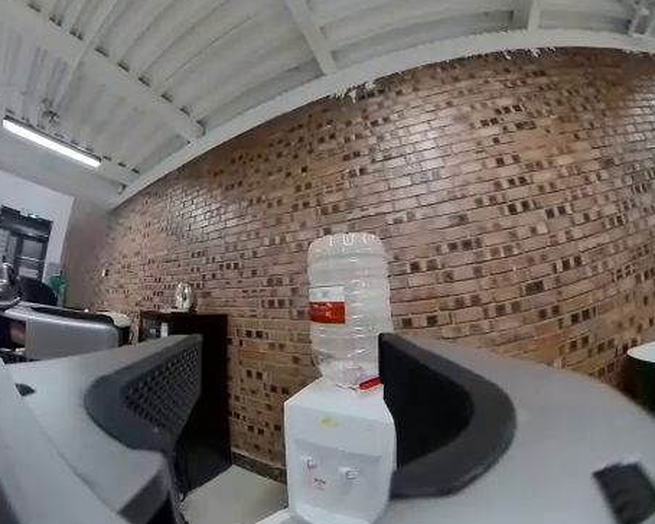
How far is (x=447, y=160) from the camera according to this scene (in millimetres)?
972

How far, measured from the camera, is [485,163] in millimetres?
908

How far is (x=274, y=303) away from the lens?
3.938 feet

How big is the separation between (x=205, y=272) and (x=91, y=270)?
3.19 meters

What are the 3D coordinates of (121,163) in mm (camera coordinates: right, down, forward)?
(-2825, -1270, 1995)

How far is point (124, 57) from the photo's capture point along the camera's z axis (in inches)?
30.26

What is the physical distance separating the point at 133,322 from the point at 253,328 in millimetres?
1606

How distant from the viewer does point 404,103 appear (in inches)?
42.13

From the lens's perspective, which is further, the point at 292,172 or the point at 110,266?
the point at 110,266

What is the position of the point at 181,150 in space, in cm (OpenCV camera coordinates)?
(-155.6, -116.1, 179.7)

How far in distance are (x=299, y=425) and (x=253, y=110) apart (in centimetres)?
204.0

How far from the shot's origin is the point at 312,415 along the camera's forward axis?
525 millimetres

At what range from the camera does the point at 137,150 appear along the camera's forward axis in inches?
73.17

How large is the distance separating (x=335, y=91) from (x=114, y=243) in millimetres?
3256

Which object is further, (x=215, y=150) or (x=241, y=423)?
(x=215, y=150)

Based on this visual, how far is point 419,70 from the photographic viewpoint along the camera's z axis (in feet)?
3.45

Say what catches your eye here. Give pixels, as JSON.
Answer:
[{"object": "dispenser", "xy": [338, 459]}]

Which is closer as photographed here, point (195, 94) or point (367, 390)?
point (367, 390)
